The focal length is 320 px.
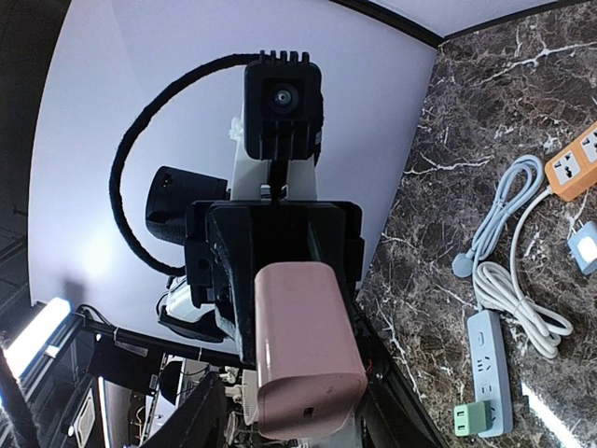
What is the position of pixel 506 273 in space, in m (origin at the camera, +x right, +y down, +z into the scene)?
(0.301, 0.067, 0.370)

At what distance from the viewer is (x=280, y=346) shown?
7.4cm

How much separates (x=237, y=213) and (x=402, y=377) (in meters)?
0.545

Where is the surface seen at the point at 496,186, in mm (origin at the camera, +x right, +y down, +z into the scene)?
(327, -61, 432)

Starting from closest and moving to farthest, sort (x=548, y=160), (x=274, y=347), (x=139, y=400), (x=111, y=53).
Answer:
(x=274, y=347)
(x=548, y=160)
(x=111, y=53)
(x=139, y=400)

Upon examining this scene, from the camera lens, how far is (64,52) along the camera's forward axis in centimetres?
57.3

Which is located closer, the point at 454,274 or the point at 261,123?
the point at 261,123

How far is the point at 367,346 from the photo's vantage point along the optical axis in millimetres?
664

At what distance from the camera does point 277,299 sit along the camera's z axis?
0.289 ft

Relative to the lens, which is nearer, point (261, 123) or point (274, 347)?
point (274, 347)

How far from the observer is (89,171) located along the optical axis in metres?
0.673

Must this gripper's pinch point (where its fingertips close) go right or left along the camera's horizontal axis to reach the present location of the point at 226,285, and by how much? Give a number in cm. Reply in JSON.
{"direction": "left", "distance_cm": 3.3}

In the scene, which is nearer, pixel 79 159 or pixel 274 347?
pixel 274 347

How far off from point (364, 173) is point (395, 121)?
0.156m

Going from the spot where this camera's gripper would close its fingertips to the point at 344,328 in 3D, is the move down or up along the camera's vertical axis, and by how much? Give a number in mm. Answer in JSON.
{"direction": "up", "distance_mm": 25}

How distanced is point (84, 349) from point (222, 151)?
4.980m

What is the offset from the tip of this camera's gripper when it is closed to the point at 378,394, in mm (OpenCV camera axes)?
(23, -6, -18)

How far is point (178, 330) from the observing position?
1.548 feet

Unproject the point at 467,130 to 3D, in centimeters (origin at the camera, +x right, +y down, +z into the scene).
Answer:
(33.6, -17.8, 52.2)

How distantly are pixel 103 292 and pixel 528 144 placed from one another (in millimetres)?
1002

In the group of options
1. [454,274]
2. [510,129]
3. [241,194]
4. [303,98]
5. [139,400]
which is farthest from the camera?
[139,400]

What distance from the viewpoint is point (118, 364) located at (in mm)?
845

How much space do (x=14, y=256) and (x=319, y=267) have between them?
11.423 ft

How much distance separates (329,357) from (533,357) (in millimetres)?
392

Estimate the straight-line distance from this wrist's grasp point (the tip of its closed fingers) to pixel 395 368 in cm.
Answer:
56.7

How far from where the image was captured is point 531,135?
370 millimetres

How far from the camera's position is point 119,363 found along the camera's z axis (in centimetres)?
84.9
